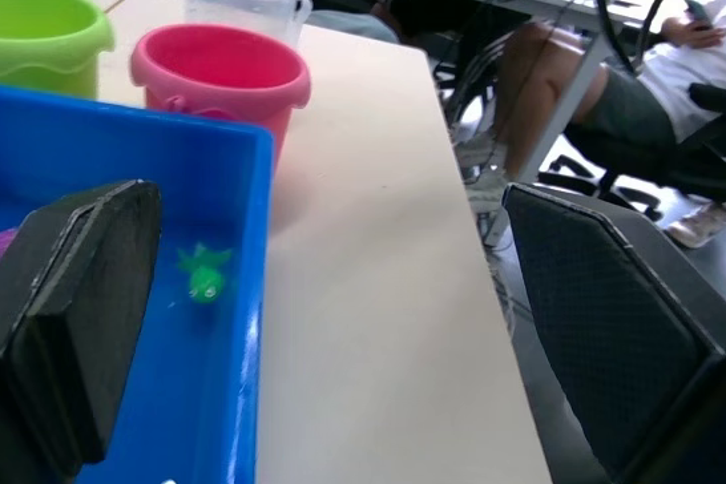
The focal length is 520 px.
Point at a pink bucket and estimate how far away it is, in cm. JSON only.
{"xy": [230, 73], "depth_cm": 38.9}
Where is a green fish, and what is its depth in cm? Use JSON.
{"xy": [206, 282], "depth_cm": 27.9}
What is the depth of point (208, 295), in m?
0.273
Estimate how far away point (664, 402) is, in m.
0.061
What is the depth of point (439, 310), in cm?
32.5
